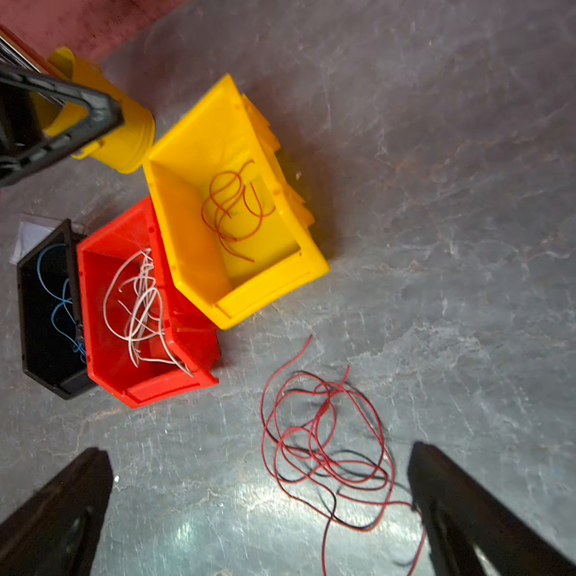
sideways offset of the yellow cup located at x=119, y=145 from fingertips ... Left by 7.0 in.
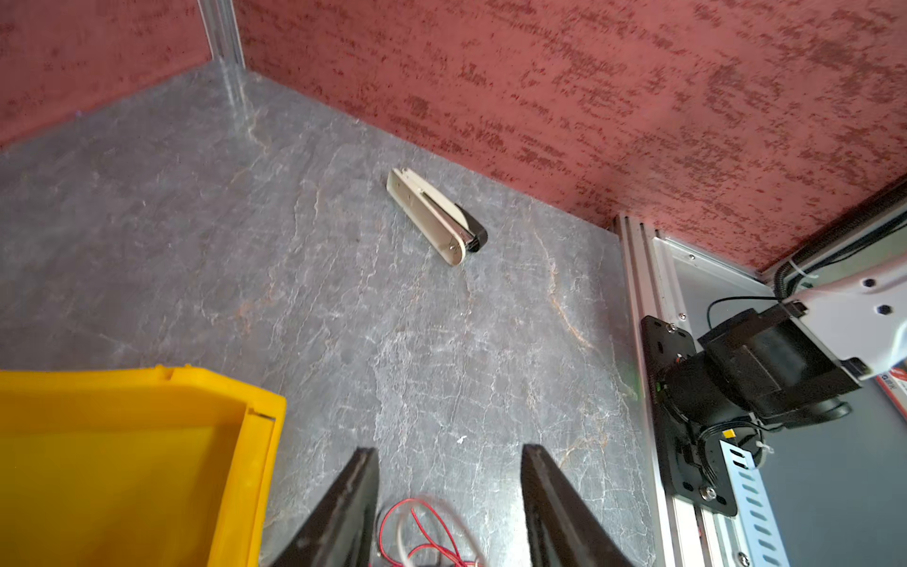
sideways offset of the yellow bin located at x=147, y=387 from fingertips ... Left by 6.6 in.
